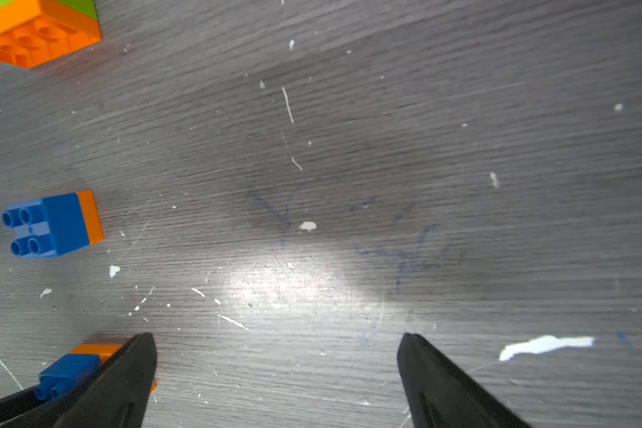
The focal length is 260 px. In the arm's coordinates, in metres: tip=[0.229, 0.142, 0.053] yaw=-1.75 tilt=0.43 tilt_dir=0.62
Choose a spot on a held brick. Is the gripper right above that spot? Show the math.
Held brick: at (66, 370)
Spot straight below the gripper: (311, 288)
Error right in the image ≈ -0.155 m
Error up in the image ≈ -0.066 m
Image right, in the arm's axes = (cos(yaw), sin(yaw)) = (cos(-1.75), sin(-1.75)) = (-0.178, -0.984)
Image up, in the arm's axes = (-sin(yaw), cos(yaw)) = (0.984, -0.178)
Move = error right × image right + error up × image up = -0.155 × (-0.178, -0.984) + (-0.066) × (0.984, -0.178) = (-0.037, 0.164) m
Target = tip + move = (0.229, 0.142) + (-0.037, 0.164) = (0.192, 0.306) m
Length of the move = √((-0.037)² + 0.164²) = 0.168 m
Lined up (within 0.02 m)? 0.168 ≥ 0.02, so no
